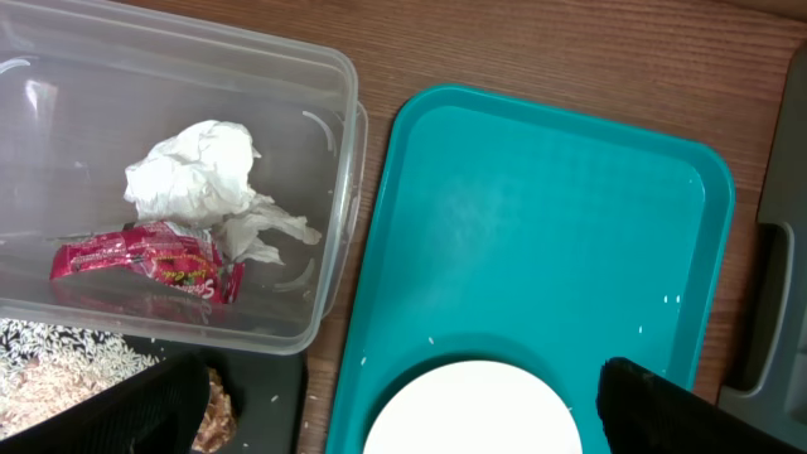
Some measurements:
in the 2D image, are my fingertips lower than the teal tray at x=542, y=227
yes

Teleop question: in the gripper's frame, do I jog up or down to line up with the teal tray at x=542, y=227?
down

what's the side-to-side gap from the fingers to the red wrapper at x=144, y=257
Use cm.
left: 18.4cm

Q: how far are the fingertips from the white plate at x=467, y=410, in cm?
29.1cm

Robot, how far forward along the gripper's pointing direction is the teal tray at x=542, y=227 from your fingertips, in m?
0.250m

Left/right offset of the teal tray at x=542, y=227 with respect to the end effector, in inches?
right: 4.8in

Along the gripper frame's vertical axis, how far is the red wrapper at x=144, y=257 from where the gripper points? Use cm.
down: 7.4cm

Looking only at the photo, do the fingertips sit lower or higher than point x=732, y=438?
higher

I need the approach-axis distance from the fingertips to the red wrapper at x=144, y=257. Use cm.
17.9cm

